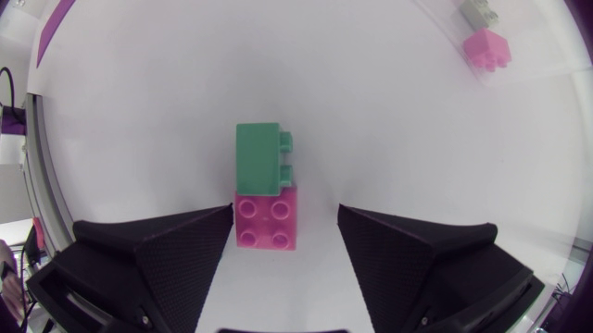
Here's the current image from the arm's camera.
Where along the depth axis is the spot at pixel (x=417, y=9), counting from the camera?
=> 11.3cm from the camera.
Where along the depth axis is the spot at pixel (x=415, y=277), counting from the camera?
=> 4.4cm from the camera.
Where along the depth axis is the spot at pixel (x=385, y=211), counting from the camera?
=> 11.6cm from the camera.
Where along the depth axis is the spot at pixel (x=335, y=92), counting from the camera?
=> 11.8cm from the camera.
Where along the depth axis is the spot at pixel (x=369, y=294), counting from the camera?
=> 7.0cm from the camera.
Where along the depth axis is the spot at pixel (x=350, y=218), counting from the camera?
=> 9.3cm from the camera.
